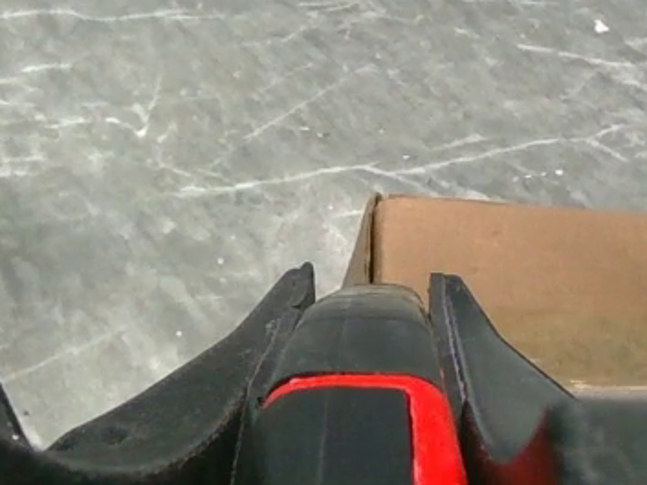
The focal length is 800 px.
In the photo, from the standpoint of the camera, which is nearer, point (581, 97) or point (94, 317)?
point (94, 317)

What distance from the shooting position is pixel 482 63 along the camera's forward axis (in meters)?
0.513

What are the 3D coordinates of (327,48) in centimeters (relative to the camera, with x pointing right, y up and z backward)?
(0.3, 12.5, -50.7)

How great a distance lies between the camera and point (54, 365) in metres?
0.400

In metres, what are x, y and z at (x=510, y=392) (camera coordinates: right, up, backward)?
(0.020, -0.016, -0.085)

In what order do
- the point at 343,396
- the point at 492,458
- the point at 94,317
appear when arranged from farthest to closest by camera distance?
the point at 94,317, the point at 343,396, the point at 492,458

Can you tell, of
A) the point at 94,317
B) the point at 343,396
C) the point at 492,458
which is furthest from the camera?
the point at 94,317

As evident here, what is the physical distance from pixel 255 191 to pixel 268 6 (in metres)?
0.143

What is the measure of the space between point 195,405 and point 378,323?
0.027 m

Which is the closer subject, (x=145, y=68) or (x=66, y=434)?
(x=66, y=434)

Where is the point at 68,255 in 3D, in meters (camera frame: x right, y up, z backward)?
(-0.129, -0.006, -0.427)

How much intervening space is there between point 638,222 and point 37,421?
0.285m

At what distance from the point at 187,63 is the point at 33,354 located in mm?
195

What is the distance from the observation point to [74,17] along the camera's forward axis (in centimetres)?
50.2

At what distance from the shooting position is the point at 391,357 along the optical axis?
0.302 feet

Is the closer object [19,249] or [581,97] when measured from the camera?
[19,249]

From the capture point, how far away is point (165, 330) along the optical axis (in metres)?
0.412

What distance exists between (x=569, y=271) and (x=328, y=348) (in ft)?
0.515

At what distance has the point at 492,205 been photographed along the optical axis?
0.245 m

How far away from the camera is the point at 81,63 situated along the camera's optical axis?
19.12 inches

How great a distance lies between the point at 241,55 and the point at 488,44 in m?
0.164

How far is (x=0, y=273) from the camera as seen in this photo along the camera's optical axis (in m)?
0.420

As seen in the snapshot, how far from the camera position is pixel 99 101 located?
1.552ft
